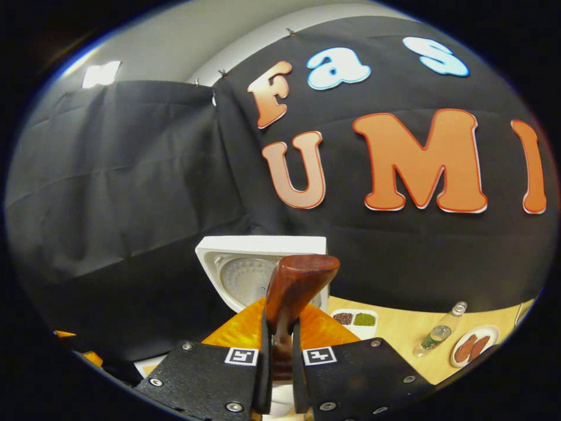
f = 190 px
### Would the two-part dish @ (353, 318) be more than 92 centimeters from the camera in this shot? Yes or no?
no

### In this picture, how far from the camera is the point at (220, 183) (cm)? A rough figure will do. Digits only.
86

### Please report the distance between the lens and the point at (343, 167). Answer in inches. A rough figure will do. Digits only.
21

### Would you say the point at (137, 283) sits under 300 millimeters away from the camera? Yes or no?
no

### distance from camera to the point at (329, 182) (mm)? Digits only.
581

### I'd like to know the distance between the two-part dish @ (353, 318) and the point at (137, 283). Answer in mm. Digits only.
846

